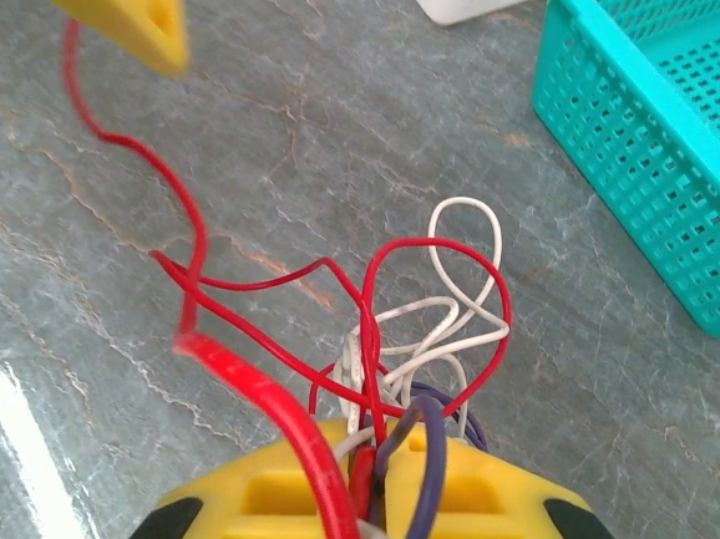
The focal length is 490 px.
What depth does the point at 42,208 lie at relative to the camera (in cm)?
26.9

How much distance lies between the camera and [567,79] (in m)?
0.27

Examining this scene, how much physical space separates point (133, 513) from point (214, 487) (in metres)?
0.19

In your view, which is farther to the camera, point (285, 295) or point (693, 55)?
point (693, 55)

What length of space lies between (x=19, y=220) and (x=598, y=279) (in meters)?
0.33

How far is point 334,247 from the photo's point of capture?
0.906ft

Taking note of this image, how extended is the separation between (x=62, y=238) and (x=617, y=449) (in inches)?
12.33

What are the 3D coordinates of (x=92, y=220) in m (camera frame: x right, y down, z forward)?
(-0.147, -0.027, 0.269)

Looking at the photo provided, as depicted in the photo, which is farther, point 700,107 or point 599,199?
point 700,107

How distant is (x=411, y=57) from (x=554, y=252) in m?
0.17

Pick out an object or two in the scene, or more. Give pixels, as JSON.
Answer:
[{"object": "cables", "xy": [432, 339]}]

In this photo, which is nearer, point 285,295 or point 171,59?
point 171,59

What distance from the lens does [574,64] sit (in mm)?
253

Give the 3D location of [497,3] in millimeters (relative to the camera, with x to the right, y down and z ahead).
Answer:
(98, -190, 340)

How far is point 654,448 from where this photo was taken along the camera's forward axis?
0.25 metres

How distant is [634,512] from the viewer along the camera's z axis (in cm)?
23.8

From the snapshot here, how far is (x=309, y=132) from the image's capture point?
30.3cm

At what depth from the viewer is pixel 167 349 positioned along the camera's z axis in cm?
24.7
